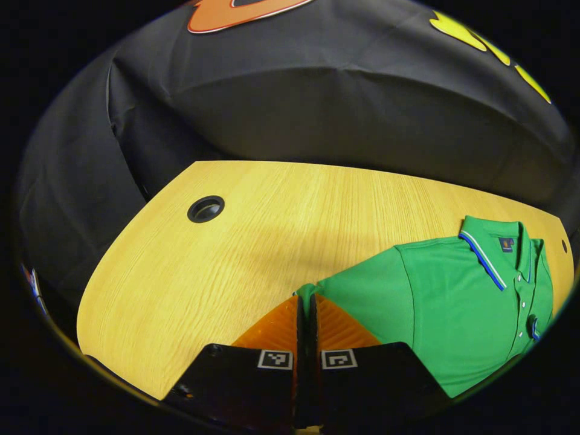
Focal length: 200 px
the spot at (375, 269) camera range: 15.3 cm
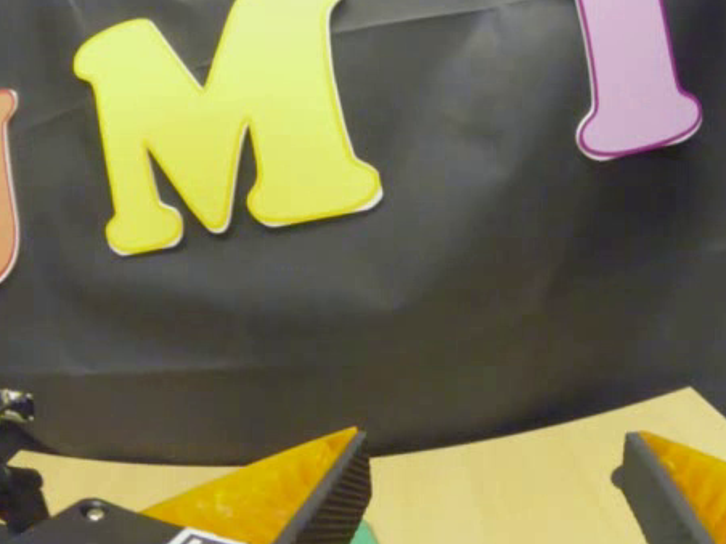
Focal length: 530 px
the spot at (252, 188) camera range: 54.5 cm
